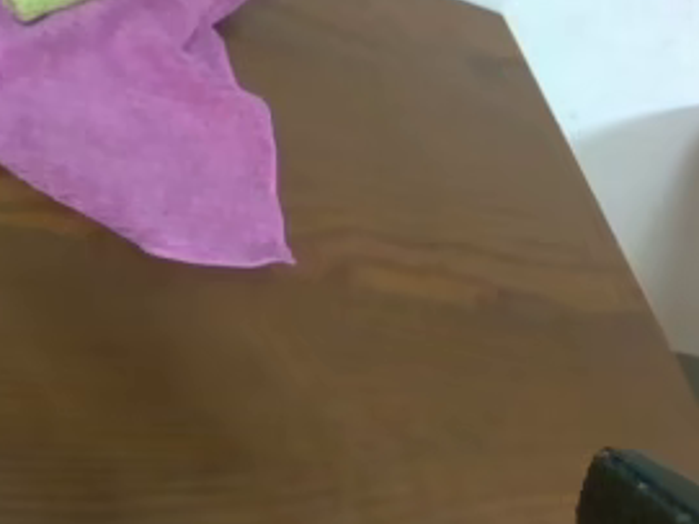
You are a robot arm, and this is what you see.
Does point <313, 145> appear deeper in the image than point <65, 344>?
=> yes
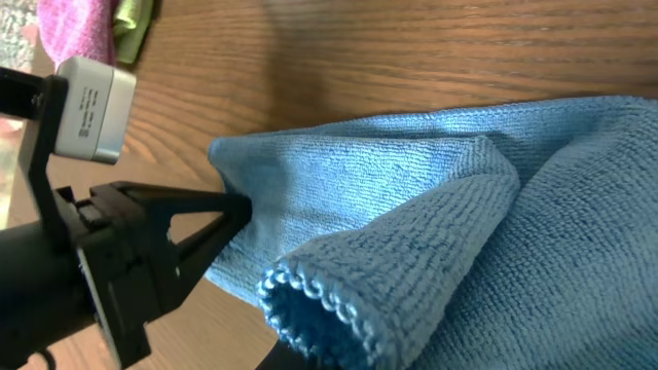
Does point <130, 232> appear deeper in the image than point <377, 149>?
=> no
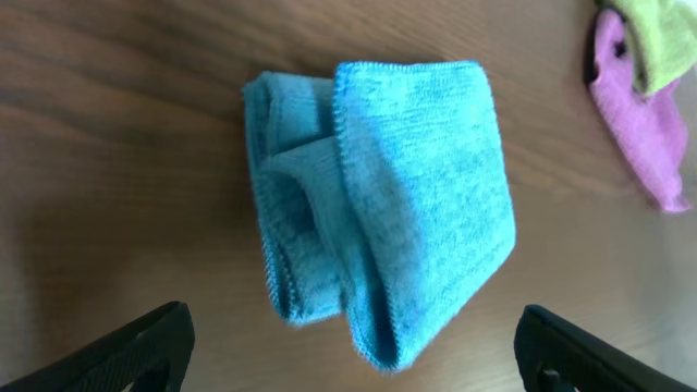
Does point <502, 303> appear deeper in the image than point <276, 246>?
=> yes
